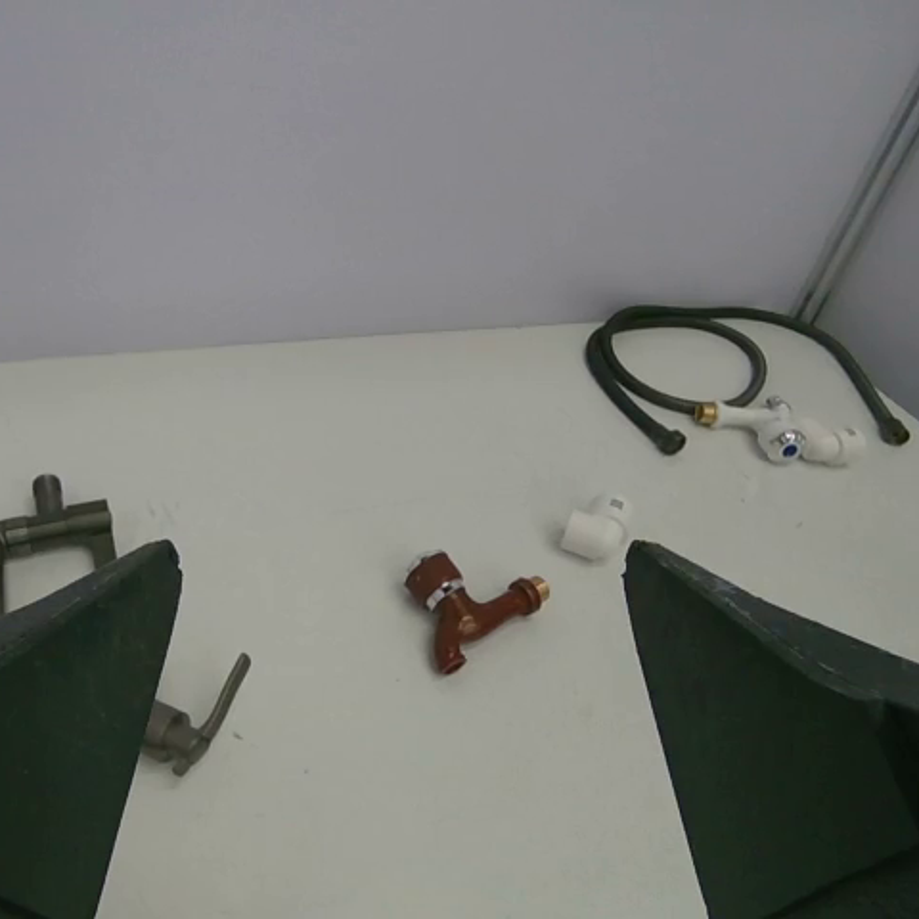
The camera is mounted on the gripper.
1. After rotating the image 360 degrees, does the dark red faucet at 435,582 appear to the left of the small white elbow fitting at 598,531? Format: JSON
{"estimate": "yes"}
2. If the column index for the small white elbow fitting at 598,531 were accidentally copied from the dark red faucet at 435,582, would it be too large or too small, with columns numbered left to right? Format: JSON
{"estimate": "too small"}
